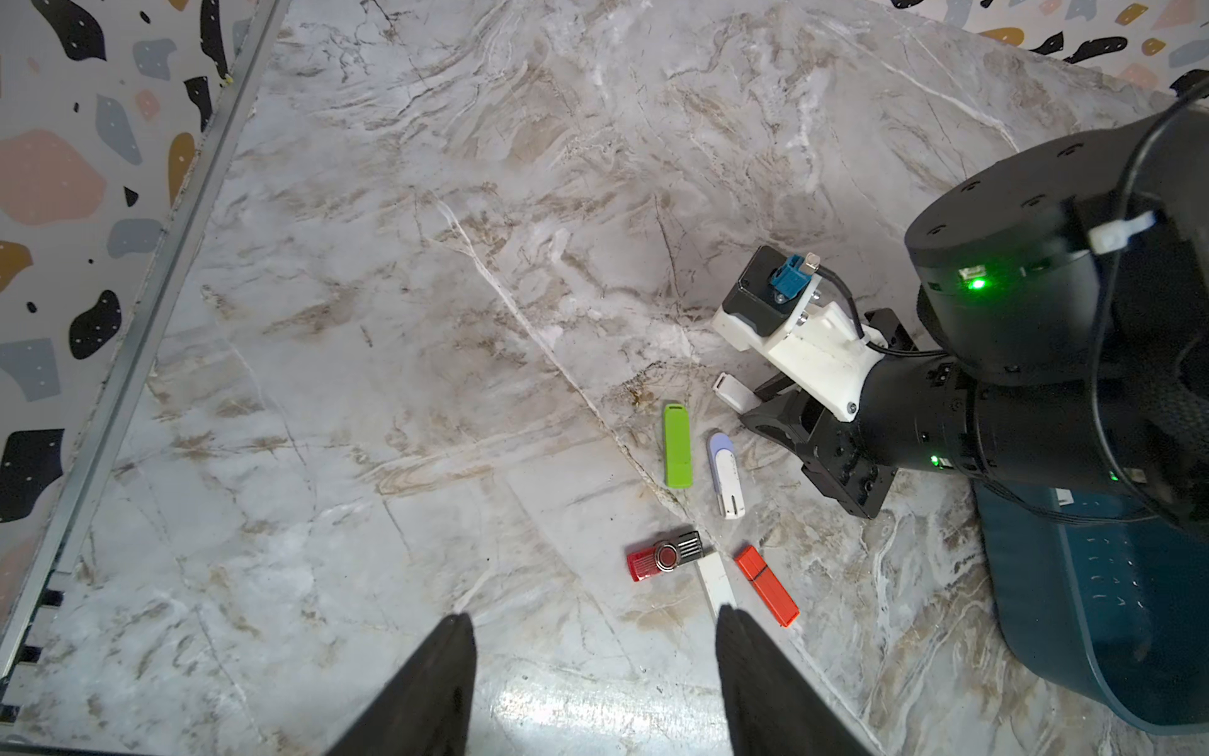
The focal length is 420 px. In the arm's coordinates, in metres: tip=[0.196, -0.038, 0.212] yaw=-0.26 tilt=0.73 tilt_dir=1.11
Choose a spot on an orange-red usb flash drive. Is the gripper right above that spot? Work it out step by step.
Orange-red usb flash drive: pixel (749, 560)
Where the gripper would land: (546, 546)
Error right in the image ≈ 0.144 m
Error up in the image ≈ -0.011 m
Image right, in the arm's axes = (cos(yaw), sin(yaw)) = (cos(-0.26), sin(-0.26)) = (0.966, -0.257)
Image up, in the arm's axes = (-sin(yaw), cos(yaw)) = (0.257, 0.966)
Move = error right × image right + error up × image up = 0.144 × (0.966, -0.257) + (-0.011) × (0.257, 0.966) = (0.136, -0.048) m
New position = tip + move = (0.196, -0.038) + (0.136, -0.048) = (0.332, -0.086) m
Length of the move = √(0.136² + (-0.048)²) = 0.144 m
Lined up (within 0.02 m)? 0.144 ≥ 0.02, so no
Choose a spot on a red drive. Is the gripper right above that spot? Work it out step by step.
Red drive: pixel (682, 549)
Where the gripper would land: (546, 546)
Error right in the image ≈ 0.093 m
Error up in the image ≈ -0.003 m
Image right, in the arm's axes = (cos(yaw), sin(yaw)) = (cos(-0.26), sin(-0.26)) = (0.966, -0.257)
Image up, in the arm's axes = (-sin(yaw), cos(yaw)) = (0.257, 0.966)
Move = error right × image right + error up × image up = 0.093 × (0.966, -0.257) + (-0.003) × (0.257, 0.966) = (0.089, -0.027) m
New position = tip + move = (0.196, -0.038) + (0.089, -0.027) = (0.285, -0.065) m
Length of the move = √(0.089² + (-0.027)²) = 0.093 m
Lined up (within 0.02 m)? 0.093 ≥ 0.02, so no
